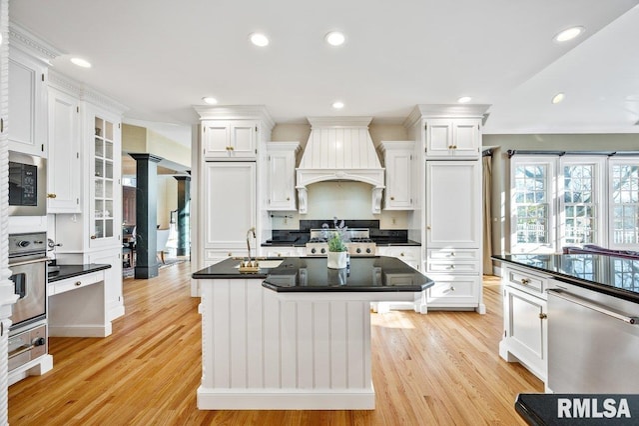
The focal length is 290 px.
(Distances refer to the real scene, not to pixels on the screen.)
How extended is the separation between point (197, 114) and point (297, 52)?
2280mm

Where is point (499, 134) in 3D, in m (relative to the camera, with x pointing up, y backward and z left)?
(1.57, -5.75, -3.60)

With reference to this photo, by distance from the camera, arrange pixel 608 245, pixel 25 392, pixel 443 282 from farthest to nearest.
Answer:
1. pixel 608 245
2. pixel 443 282
3. pixel 25 392

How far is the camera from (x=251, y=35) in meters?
2.36

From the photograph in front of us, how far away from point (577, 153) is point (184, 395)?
290 inches

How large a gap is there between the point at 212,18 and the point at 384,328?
3434mm

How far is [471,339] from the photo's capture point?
10.0 ft

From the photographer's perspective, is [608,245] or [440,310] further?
[608,245]

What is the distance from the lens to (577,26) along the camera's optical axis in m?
2.23

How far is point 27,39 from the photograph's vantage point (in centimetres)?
232

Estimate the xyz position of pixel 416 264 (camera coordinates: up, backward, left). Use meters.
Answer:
(-0.70, -3.95, -1.33)

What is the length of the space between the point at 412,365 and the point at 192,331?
2393mm

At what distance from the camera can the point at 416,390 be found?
7.15ft

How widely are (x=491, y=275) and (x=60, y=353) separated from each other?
6911 millimetres

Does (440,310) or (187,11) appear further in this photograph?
(440,310)

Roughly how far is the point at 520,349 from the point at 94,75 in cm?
483

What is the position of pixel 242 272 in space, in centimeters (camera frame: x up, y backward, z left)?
(-41, -198, 53)

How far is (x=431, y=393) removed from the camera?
7.04ft

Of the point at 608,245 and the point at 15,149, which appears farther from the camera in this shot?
the point at 608,245

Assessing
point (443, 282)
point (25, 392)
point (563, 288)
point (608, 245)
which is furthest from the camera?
point (608, 245)

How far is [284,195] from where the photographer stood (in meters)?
4.33

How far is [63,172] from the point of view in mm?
3033

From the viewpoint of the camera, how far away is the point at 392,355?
272cm
